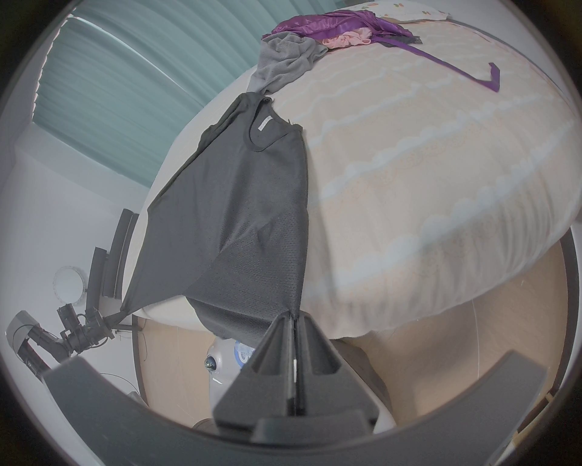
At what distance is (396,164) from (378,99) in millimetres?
114

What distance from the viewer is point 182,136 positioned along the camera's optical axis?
868 millimetres

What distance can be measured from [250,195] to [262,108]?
220 mm

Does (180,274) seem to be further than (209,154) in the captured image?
No

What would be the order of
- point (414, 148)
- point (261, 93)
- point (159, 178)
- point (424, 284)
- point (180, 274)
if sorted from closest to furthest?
point (424, 284) < point (414, 148) < point (180, 274) < point (261, 93) < point (159, 178)

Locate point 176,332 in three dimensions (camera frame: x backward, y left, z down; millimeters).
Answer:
(-908, 878, 760)

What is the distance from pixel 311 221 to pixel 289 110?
0.710 feet

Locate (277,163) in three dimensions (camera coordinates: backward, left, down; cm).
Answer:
(-17.8, 1.7, -8.4)

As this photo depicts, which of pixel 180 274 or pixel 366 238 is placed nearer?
pixel 366 238

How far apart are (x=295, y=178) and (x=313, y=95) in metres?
0.184

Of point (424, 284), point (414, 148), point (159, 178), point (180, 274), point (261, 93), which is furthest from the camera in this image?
point (159, 178)

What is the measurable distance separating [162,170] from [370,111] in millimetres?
1092

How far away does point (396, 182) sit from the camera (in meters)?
0.108

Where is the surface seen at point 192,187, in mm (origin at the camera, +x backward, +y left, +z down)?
(-302, 218, -100)

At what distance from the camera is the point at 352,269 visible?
4.29 inches

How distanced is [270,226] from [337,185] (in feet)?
0.240

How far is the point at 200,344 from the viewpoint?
74.0 centimetres

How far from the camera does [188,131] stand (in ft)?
2.481

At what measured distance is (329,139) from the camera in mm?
159

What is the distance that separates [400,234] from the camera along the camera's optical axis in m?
0.096

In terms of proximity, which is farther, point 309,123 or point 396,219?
point 309,123

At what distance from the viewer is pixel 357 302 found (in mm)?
104

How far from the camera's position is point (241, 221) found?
18.2 cm
